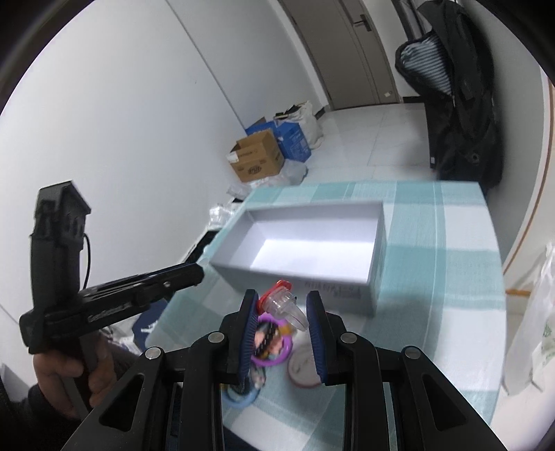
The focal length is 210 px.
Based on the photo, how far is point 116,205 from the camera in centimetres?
75.2

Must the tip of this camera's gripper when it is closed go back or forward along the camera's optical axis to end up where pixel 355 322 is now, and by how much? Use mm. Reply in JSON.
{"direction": "forward", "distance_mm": 56}

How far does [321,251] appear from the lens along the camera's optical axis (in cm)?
26.5

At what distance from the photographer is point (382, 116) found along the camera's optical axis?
157.1 centimetres

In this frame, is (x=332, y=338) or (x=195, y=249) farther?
(x=195, y=249)

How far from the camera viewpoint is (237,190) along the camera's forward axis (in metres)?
1.24

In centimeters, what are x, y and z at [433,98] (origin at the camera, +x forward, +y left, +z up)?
(28.1, -30.6, 29.0)

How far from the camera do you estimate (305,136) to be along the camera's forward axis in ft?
4.66

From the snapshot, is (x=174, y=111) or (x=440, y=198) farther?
(x=174, y=111)

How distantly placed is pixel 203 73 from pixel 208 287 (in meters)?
1.33

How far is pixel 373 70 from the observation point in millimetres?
1559

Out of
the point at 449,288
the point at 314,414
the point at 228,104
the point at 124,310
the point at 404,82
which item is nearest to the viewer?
the point at 124,310

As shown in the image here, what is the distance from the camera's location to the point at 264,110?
4.692 feet

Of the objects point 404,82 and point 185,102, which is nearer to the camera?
point 185,102

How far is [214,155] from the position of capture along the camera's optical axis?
1152 millimetres

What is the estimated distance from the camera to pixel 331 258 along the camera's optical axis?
25.1 cm

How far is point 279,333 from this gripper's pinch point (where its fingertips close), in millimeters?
81

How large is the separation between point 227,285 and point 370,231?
203 millimetres

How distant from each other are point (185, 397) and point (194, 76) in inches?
56.34

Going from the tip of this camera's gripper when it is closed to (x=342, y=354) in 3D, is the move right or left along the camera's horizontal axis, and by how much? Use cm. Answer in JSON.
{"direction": "right", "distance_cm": 2.2}

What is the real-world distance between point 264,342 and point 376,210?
6.70 inches

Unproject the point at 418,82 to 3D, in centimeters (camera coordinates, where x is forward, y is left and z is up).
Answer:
(26.1, -26.0, 30.6)

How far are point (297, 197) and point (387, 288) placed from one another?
9.31 inches

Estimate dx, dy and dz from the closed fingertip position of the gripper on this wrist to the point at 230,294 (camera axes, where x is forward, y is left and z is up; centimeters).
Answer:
(15.0, 7.2, -3.6)

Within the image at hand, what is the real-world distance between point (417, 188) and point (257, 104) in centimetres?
150.1

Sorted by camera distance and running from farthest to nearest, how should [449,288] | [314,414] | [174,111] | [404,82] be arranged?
[404,82], [174,111], [449,288], [314,414]

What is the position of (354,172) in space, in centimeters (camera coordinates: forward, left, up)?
(111.9, -40.0, 38.6)
